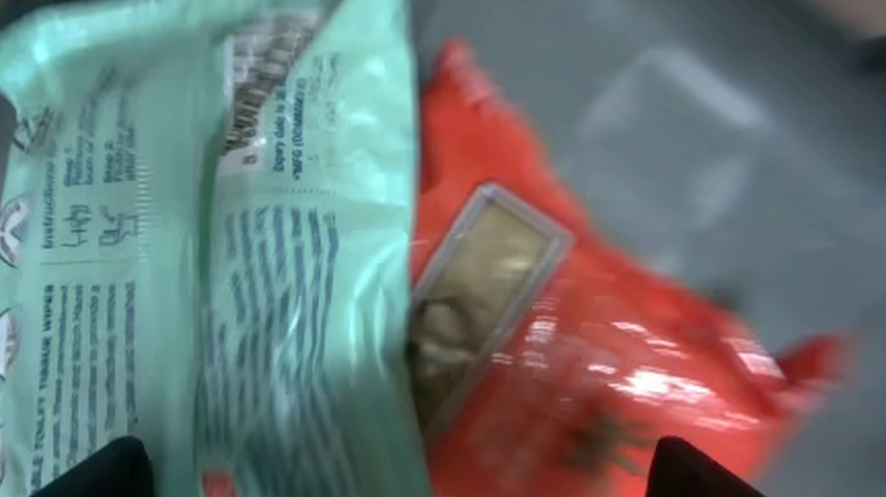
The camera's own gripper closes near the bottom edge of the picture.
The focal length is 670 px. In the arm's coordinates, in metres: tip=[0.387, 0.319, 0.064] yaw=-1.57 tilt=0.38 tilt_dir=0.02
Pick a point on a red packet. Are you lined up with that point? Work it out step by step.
Red packet: pixel (574, 360)
Spot straight below the gripper: (380, 475)
Offset right in the image ~ 0.030 m
Offset up in the image ~ 0.014 m
Image right, in the arm's axes = (cos(yaw), sin(yaw)) = (cos(-1.57), sin(-1.57)) = (0.001, -1.000)
Image up, in the arm's axes = (-sin(yaw), cos(yaw)) = (1.000, 0.001)
Move = offset right * image right + offset up * image up = 0.030 * (0.001, -1.000) + 0.014 * (1.000, 0.001) = (0.014, -0.030) m
Target = tip + move = (0.387, 0.319) + (0.014, -0.030) = (0.401, 0.289) m
Distance to move = sqrt(0.014**2 + (-0.030)**2) = 0.033 m
Lined up (within 0.02 m)? 0.033 >= 0.02, so no
